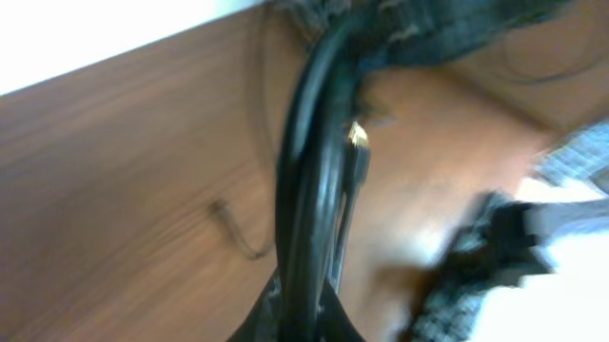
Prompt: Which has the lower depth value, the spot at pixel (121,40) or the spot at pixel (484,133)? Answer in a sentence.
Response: I'd say the spot at pixel (121,40).

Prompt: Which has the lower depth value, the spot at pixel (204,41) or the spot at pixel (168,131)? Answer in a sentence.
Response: I'd say the spot at pixel (168,131).

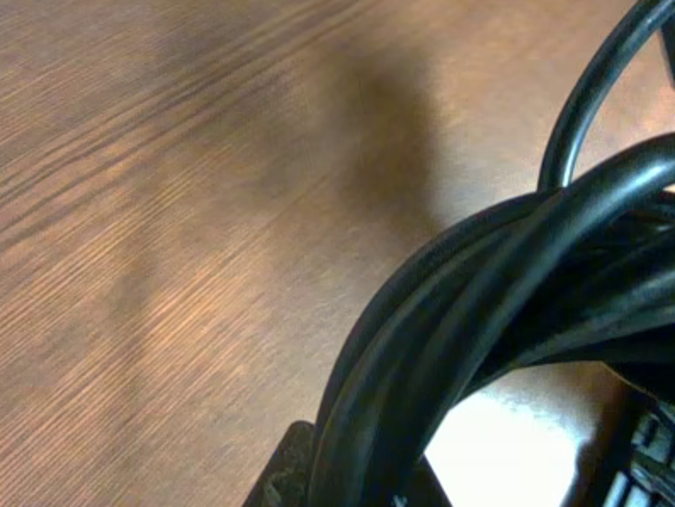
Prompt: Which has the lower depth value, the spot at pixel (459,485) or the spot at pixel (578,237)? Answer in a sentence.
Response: I'd say the spot at pixel (578,237).

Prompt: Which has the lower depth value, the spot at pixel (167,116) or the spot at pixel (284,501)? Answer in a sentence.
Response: I'd say the spot at pixel (284,501).

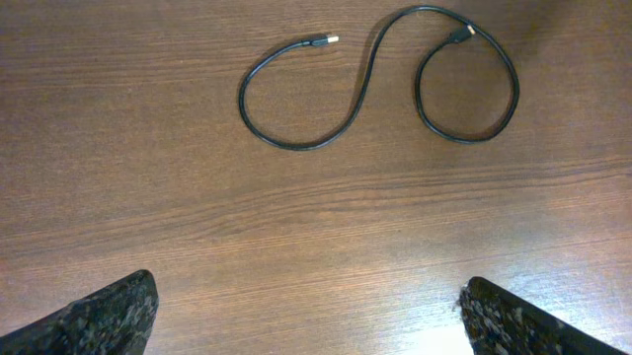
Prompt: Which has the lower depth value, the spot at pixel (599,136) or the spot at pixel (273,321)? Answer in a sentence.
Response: I'd say the spot at pixel (273,321).

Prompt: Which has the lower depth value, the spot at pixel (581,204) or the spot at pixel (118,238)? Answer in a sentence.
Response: I'd say the spot at pixel (118,238).

